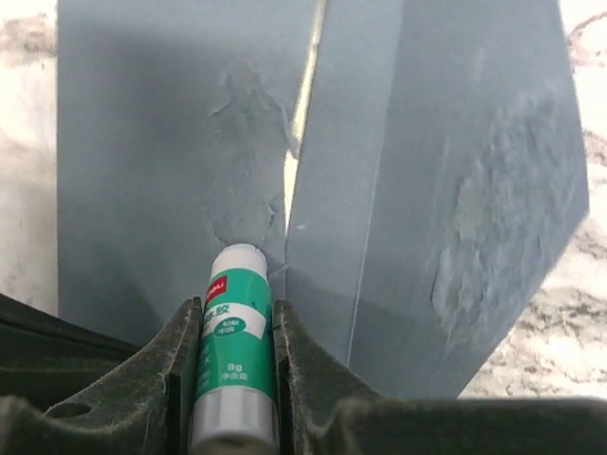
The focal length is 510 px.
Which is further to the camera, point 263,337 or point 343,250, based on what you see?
point 343,250

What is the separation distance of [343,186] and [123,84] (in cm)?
8.0

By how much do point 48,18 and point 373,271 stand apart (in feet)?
0.452

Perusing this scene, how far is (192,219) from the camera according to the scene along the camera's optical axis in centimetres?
16.8

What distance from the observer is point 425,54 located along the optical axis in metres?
0.149

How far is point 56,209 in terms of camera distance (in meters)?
0.179

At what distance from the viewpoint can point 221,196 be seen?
165 mm

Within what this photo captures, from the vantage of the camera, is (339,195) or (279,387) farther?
(339,195)

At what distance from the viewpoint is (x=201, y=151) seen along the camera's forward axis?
16.3 centimetres

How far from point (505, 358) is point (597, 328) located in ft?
0.089

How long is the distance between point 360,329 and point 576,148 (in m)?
0.082

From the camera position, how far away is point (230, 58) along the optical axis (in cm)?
15.7

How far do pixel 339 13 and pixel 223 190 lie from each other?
0.209 feet

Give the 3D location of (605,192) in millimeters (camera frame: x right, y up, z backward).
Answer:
(84, 10, -148)

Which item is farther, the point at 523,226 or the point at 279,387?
the point at 523,226

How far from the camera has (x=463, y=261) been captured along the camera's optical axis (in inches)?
6.19

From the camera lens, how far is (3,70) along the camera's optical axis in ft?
0.568

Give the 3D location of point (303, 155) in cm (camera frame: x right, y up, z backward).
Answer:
(0.0, 2.2, -15.9)

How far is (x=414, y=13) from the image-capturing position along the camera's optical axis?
148 mm

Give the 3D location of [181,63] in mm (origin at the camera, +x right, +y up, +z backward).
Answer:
(-39, 52, -160)

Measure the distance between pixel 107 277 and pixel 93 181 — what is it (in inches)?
1.38
